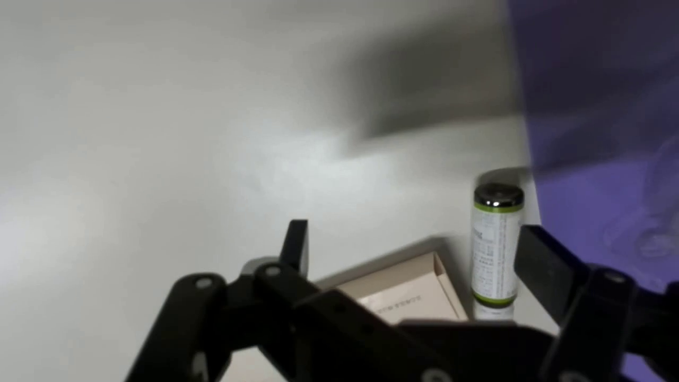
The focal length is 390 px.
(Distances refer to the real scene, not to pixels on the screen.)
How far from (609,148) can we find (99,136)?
0.28 meters

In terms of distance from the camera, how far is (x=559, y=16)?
174mm

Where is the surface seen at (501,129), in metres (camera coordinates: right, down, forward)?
(0.081, -0.032, 0.197)

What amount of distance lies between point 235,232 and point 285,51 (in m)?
0.12

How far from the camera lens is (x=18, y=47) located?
224 millimetres

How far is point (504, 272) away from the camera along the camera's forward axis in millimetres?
201

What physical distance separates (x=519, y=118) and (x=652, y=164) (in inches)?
2.67

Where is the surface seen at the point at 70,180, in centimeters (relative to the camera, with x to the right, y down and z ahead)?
(-17.7, -0.8, 25.5)

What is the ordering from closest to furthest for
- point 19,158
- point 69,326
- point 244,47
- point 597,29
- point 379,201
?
point 597,29
point 244,47
point 379,201
point 19,158
point 69,326

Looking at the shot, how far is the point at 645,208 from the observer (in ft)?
0.65

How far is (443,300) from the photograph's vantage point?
208mm

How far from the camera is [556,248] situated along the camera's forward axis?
0.443ft

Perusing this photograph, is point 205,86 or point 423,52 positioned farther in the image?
point 205,86

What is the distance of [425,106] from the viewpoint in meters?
0.20

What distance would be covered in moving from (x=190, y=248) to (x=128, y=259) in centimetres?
5.1

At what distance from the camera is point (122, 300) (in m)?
0.29

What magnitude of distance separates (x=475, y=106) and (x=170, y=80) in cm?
16.5

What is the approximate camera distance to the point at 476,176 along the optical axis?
8.21 inches

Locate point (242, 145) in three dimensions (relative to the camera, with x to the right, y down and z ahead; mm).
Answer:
(-57, -28, 225)

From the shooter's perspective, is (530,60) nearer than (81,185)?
Yes

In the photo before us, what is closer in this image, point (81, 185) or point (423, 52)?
point (423, 52)

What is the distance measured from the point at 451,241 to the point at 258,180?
119 millimetres

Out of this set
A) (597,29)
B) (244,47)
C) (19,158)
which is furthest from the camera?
(19,158)
